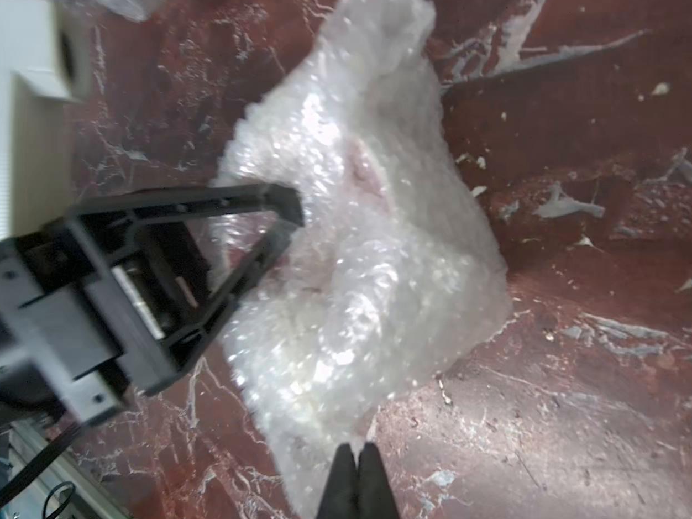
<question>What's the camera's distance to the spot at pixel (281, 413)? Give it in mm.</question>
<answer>129 millimeters.</answer>
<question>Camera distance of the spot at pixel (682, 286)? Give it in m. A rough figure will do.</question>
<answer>0.14 meters.</answer>
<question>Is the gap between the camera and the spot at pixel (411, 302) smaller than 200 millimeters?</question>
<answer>Yes.</answer>
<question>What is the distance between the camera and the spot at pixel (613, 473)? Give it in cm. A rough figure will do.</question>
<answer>16 centimeters.</answer>
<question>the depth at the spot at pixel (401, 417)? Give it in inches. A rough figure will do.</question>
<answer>8 inches.</answer>
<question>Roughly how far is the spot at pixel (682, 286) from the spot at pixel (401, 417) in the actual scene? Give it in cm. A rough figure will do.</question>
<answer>14 centimeters.</answer>
